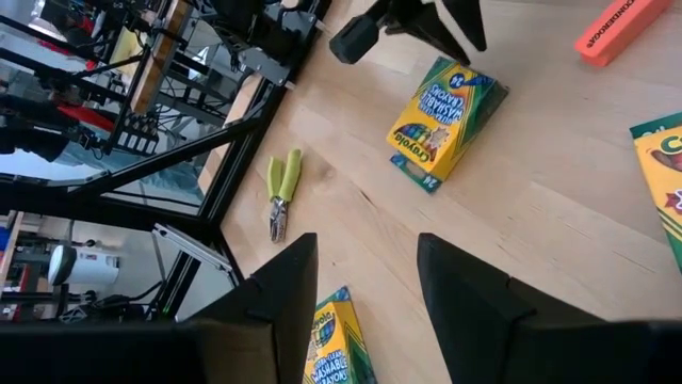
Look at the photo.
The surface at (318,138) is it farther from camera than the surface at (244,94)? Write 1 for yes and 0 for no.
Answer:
0
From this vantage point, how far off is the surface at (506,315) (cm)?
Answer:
6.1cm
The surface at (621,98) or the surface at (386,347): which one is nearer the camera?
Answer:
The surface at (621,98)
